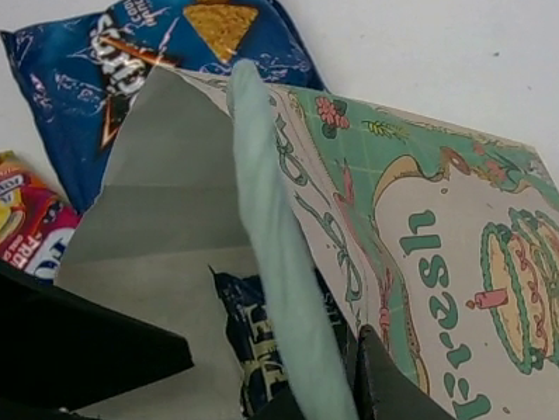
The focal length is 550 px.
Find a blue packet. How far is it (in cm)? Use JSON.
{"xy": [211, 13], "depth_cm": 43.7}
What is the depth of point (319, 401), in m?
0.087
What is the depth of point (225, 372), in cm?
25.5
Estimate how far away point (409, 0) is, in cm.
47.9
